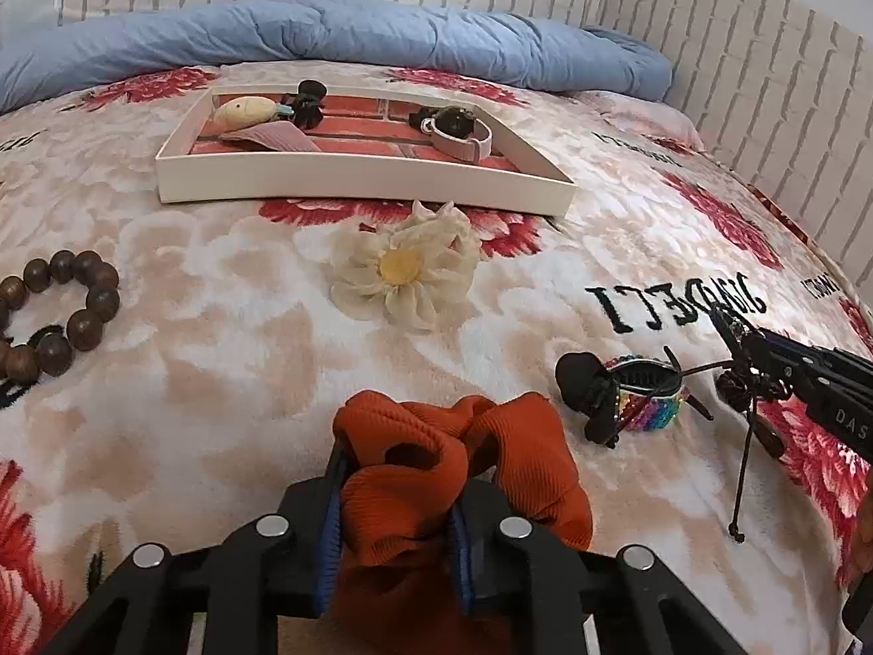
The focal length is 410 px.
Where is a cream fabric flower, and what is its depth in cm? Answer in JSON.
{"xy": [412, 268], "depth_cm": 19.8}
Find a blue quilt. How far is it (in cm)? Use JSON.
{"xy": [493, 46], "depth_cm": 74.2}
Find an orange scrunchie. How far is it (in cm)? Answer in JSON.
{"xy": [416, 452], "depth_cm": 9.3}
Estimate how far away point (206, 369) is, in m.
0.163
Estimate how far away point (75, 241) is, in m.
0.203
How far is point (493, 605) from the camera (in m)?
0.061
